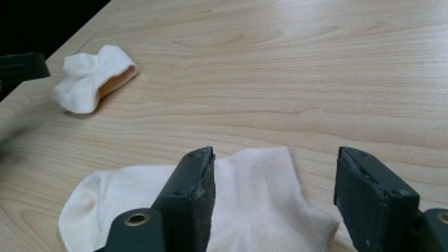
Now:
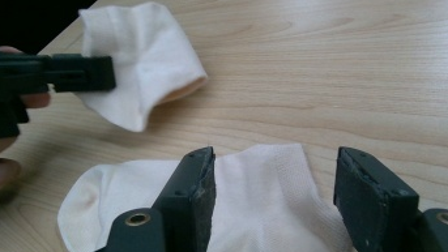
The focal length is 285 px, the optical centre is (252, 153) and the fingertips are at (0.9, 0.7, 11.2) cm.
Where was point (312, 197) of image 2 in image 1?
[296, 197]
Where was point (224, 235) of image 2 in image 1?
[214, 234]
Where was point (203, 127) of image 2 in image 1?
[196, 133]
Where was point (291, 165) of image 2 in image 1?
[278, 167]
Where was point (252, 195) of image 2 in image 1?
[241, 196]
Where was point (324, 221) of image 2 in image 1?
[305, 218]
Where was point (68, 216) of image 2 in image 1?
[69, 220]
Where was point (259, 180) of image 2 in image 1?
[247, 182]
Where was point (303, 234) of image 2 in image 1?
[288, 232]
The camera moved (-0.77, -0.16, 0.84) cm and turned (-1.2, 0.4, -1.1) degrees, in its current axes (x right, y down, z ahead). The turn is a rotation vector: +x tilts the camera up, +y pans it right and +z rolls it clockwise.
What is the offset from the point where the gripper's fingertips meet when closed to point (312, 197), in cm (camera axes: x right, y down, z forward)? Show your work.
Match in image 1: (296, 197)
Lens distortion: small
With the camera's turn undone = (296, 197) rotated by (1.2, -0.4, 1.1) degrees = (293, 192)
Shift in x = 293 - 312 = -19 px
Pixels from centre = 293 - 252 = 41 px
Depth = (focal length · move right - pixels from centre · move ahead) / shift = (285 · (-0.77) - 41 · 0.84) / (-19) = (-219.45 - 34.44) / (-19) = -253.89 / (-19) = 13.4 cm
Right of the camera = (x - centre x) · depth / focal length = (312 - 252) · 13.4 / 285 = 2.8 cm
Down from the camera = (y - centre y) · depth / focal length = (197 - 153) · 13.4 / 285 = 2.1 cm
From the fingertips = (right, down, depth) - fingertips = (2.8, 2.1, 13.4) - (0.9, 0.7, 11.2) = (1.9, 1.4, 2.2) cm
Is that point where the fingertips would close? no
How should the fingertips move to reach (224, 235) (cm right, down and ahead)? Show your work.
Match in image 1: (214, 234)
Lens distortion: small
With the camera's turn undone = (214, 234) rotated by (1.2, -0.4, 1.1) degrees = (211, 227)
Shift in x = 211 - 224 = -13 px
Pixels from centre = 211 - 252 = -41 px
Depth = (focal length · move right - pixels from centre · move ahead) / shift = (285 · (-0.77) - (-41) · 0.84) / (-13) = (-219.45 - (-34.44)) / (-13) = -185.01 / (-13) = 14.2 cm
Right of the camera = (x - centre x) · depth / focal length = (224 - 252) · 14.2 / 285 = -1.4 cm
Down from the camera = (y - centre y) · depth / focal length = (235 - 153) · 14.2 / 285 = 4.1 cm
From the fingertips = (right, down, depth) - fingertips = (-1.4, 4.1, 14.2) - (0.9, 0.7, 11.2) = (-2.3, 3.4, 3.0) cm
Is that point where the fingertips would close? no
